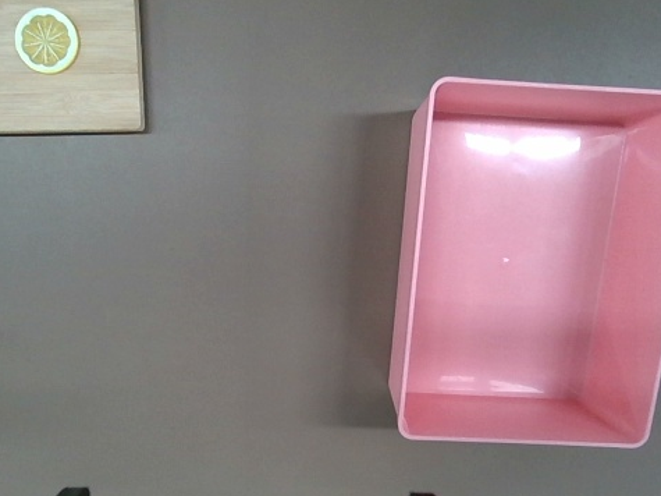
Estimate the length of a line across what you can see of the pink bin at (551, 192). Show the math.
Physical size ≈ 32.5 cm
Edge pixels: (533, 442), (565, 85)
Size in pixels = √((565 - 533)² + (442 - 85)²) = 358 px
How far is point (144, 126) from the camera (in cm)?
53.6
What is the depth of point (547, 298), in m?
0.58
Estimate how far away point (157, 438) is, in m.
0.61
